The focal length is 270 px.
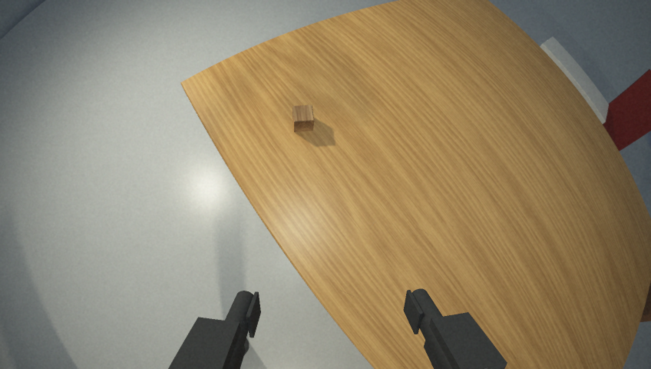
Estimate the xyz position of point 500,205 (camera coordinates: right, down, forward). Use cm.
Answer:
(34.8, 4.2, 46.4)

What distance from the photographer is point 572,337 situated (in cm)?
37.0

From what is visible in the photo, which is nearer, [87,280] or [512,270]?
[512,270]

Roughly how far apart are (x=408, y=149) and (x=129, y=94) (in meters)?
1.533

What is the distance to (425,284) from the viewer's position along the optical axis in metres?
0.398

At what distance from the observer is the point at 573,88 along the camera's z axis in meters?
0.685

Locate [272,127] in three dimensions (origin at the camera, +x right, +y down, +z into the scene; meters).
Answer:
(-0.094, -0.099, 0.468)

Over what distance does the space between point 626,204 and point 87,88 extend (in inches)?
109.46

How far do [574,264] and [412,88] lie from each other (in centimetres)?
57.2

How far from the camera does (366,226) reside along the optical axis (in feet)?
1.386

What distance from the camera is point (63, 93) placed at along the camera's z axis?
118.6 centimetres

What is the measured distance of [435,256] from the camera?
16.36 inches

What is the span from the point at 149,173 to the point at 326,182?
103.4 centimetres

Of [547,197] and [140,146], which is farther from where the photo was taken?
[140,146]

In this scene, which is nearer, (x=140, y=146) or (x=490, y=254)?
(x=490, y=254)

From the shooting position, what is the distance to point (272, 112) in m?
0.479

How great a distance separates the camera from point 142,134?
1.143 metres
